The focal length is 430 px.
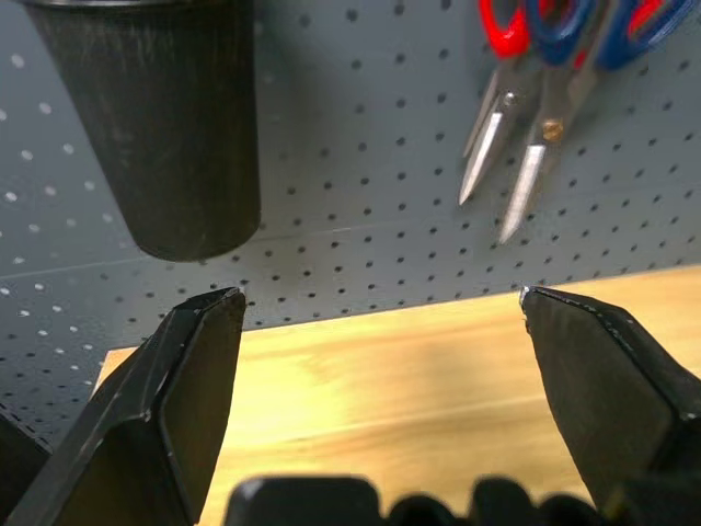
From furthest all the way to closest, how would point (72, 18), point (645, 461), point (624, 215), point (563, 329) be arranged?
point (624, 215) → point (72, 18) → point (563, 329) → point (645, 461)

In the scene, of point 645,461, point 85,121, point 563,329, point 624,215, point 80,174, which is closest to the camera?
point 645,461

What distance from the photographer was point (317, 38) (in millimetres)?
219

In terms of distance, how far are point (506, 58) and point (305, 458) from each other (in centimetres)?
27.1

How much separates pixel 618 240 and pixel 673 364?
1.024ft

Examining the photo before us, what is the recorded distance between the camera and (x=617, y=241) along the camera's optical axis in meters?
0.335

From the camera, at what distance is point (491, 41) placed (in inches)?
8.45

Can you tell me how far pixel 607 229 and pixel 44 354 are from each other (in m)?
0.487

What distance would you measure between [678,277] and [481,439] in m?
0.224

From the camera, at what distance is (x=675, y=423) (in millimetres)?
61

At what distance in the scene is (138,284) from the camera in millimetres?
332

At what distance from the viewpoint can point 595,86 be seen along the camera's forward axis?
245 mm

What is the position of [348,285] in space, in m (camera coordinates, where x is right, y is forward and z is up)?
(-0.001, 0.352, -0.017)

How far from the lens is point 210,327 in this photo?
8.1 centimetres

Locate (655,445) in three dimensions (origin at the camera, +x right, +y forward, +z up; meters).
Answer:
(0.046, 0.064, -0.027)

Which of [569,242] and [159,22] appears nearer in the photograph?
[159,22]

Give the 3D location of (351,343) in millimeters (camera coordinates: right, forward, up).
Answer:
(0, 351, -64)

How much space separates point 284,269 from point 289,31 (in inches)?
6.72

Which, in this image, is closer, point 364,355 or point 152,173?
point 152,173

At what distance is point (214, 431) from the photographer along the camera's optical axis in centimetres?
8.0

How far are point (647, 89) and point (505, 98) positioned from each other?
3.67 inches

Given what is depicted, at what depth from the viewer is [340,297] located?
361mm
